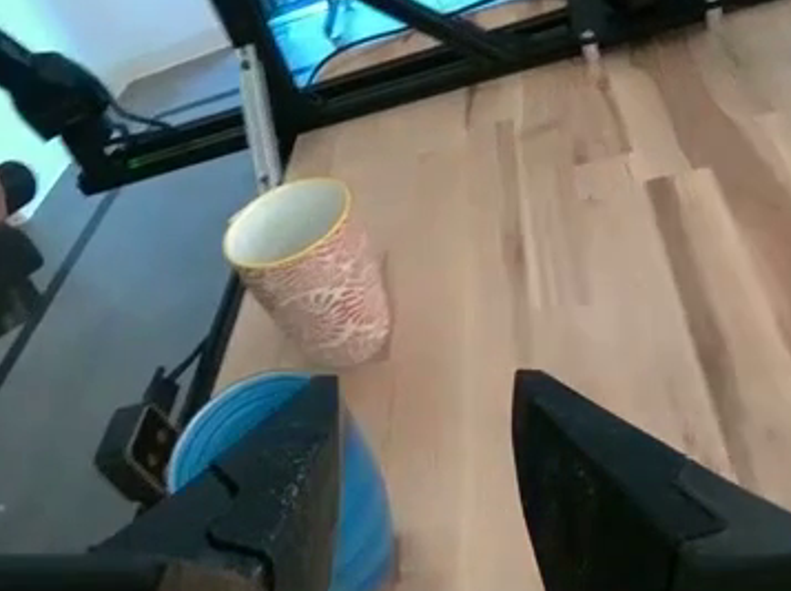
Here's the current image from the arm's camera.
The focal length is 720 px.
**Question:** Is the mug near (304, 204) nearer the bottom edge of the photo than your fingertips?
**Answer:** no

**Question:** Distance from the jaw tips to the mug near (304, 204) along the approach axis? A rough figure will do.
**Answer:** 36 cm

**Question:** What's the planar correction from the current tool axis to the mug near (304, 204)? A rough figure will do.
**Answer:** 5 cm to the left / 6 cm down

